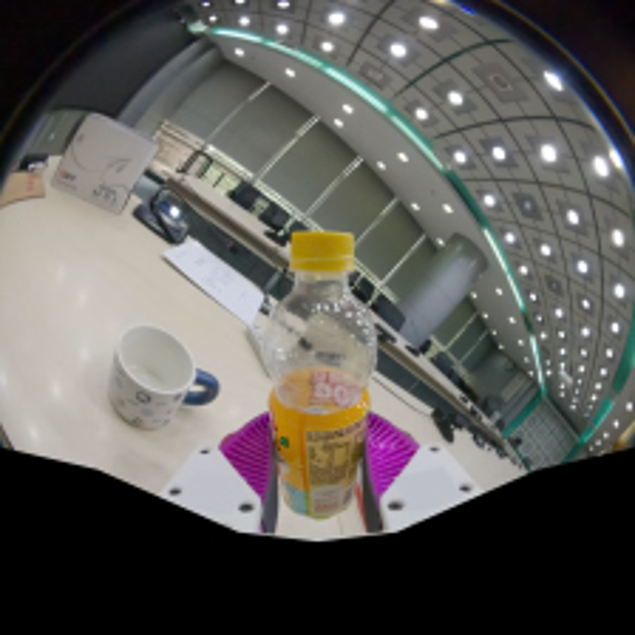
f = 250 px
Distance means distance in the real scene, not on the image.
The distance of point (194, 163) from point (250, 126) is about 1.35 meters.
The image puts point (324, 222) at a depth of 5.20 meters.
The image puts point (250, 126) at a depth of 3.70 meters.
The z-distance from the camera to point (194, 163) is 3.68 meters.
In this image, the depth of point (333, 304) is roughly 0.10 meters.
As for point (222, 270) and point (446, 239), the farther away is point (446, 239).
A straight line from point (324, 222) to point (111, 335) would be 5.39 meters long.
The depth of point (111, 335) is 0.25 meters.
